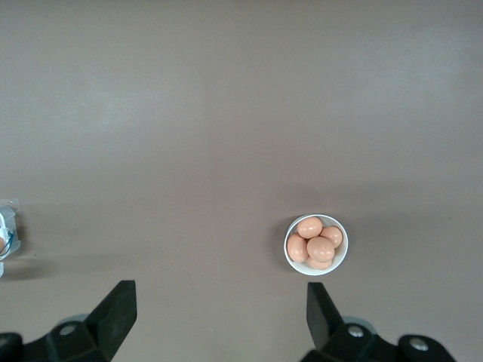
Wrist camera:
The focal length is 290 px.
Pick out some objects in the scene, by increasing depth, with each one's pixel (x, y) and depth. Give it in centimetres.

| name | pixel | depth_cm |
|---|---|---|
| brown egg | [320, 249] | 51.3 |
| brown egg | [309, 228] | 53.0 |
| brown egg | [316, 265] | 53.4 |
| brown egg | [296, 250] | 53.6 |
| brown egg | [333, 234] | 54.2 |
| white bowl | [341, 251] | 55.2 |

